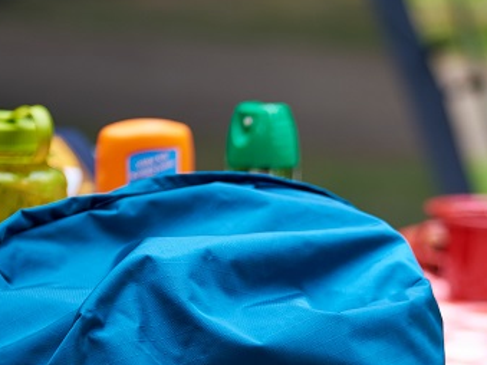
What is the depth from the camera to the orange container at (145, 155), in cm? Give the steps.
Edges: (95, 161), (193, 137)
True size across the view ≈ 10.2 cm
Apparent size = √((193 − 95)² + (161 − 137)²) = 101 px
Focal length ≈ 1490 px
Distance = focal length × true size ÷ apparent size = 1490 × 10.2 ÷ 101 = 150.5 cm
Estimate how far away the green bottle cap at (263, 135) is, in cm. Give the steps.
Edges: (262, 101), (262, 172)
True size across the view ≈ 7.3 cm
Apparent size = 172 − 101 = 71 px
Distance = focal length × true size ÷ apparent size = 1490 × 7.3 ÷ 71 = 153.2 cm
